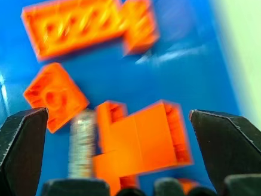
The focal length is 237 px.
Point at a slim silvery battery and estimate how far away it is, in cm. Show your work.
Position in the image: (82, 143)
Opposite edges: (69, 143), (95, 144)
Apparent size = √((95 - 69)² + (144 - 143)²) = 26 px
Real size ≈ 1.7 cm
Depth = focal length · real size / apparent size = 237 · 1.7 / 26 = 15.5 cm
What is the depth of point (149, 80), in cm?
16.6
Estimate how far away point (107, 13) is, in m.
0.16
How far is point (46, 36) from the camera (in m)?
0.15
